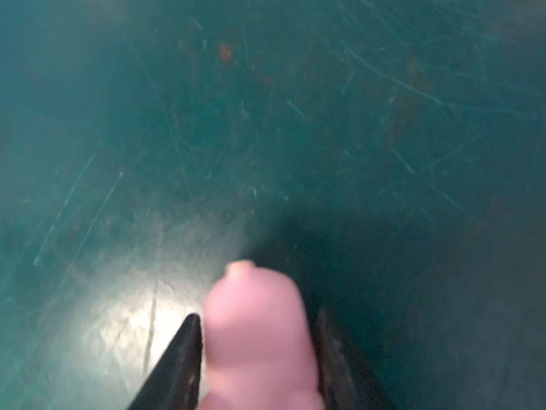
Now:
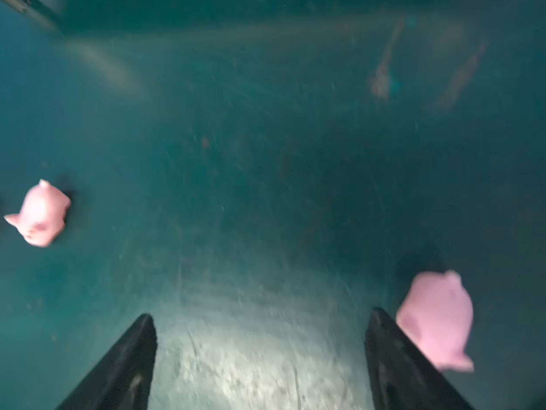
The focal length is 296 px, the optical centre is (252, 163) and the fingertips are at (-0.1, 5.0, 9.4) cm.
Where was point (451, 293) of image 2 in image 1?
out of view
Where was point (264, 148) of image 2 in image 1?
[354, 76]
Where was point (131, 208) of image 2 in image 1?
[62, 168]
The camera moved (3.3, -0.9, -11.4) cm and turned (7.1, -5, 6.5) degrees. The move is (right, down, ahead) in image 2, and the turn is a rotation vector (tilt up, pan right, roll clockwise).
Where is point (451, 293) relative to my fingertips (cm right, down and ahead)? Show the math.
In image 1: out of view, so can't triangulate
Estimated depth ≈ 14.8 cm
Right of the camera ≈ 10.0 cm
Down from the camera ≈ 6.1 cm
Offset = (right, down, depth) − fingertips = (10.0, 6.1, 14.8) − (-0.1, 5.0, 9.4) = (10.1, 1.1, 5.4) cm
Between the fingers? no
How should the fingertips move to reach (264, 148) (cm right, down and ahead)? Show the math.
In image 1: (354, 76)
Lens distortion: small
Corrected for the turn = (354, 76) rotated by (-7.1, 5, -6.5) degrees = (372, 100)
Parallax in x = 372 − 264 = 108 px
Pixels from centre = 372 − 252 = 120 px
Depth = (focal length × move right − pixels from centre × move ahead) / parallax = (296 × 3.3 − 120 × (-11.4)) / 108 = (976.8 − (-1368)) / 108 = 2344.8 / 108 = 21.7 cm
Right of the camera = (x − centre x) × depth / focal length = (264 − 252) × 21.7 / 296 = 0.9 cm
Down from the camera = (y − centre y) × depth / focal length = (148 − 163) × 21.7 / 296 = -1.1 cm
Offset = (right, down, depth) − fingertips = (0.9, -1.1, 21.7) − (-0.1, 5.0, 9.4) = (1.0, -6.1, 12.3) cm
Between the fingers? no
